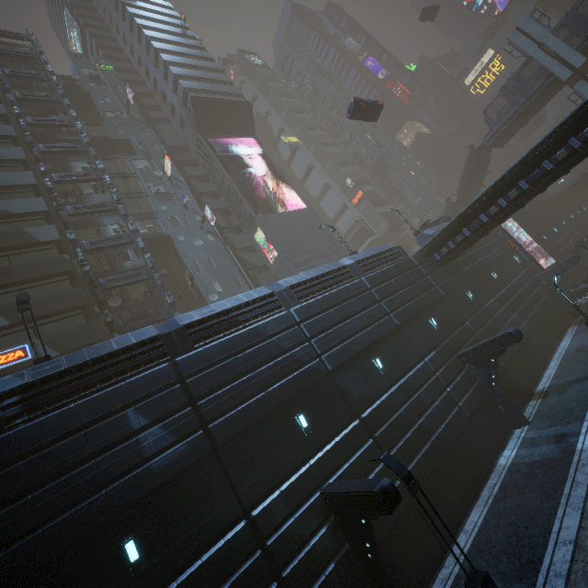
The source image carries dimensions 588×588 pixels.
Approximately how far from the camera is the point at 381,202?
59.9m

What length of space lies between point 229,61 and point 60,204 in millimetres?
70697

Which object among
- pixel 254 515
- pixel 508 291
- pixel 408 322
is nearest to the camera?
pixel 254 515

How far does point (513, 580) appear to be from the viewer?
30.3ft

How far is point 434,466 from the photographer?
44.1 ft

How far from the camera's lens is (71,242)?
23.7 metres

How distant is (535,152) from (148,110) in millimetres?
46195

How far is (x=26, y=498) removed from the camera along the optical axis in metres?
7.99

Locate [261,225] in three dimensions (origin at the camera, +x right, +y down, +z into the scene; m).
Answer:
(-3.73, -7.82, 33.59)

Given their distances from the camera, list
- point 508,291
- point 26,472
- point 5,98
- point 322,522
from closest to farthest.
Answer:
point 26,472
point 322,522
point 508,291
point 5,98

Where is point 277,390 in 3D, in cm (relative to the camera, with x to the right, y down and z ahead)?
(-68, 408, 1238)

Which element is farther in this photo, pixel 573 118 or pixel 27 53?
pixel 27 53

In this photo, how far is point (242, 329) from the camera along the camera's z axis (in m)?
13.7

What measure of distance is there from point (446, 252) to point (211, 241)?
2278 cm

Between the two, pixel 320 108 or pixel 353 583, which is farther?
pixel 320 108

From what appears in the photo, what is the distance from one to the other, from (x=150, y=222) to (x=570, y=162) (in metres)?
32.6

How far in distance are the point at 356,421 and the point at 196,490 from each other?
22.8 feet

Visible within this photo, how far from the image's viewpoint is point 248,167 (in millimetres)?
52500

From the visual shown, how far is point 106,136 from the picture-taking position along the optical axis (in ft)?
111

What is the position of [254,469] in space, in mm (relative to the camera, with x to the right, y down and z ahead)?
(-1451, 6353, 10672)

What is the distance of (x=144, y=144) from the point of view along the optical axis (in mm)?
35531

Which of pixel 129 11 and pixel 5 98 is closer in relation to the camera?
pixel 5 98

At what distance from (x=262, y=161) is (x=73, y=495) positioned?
155 ft
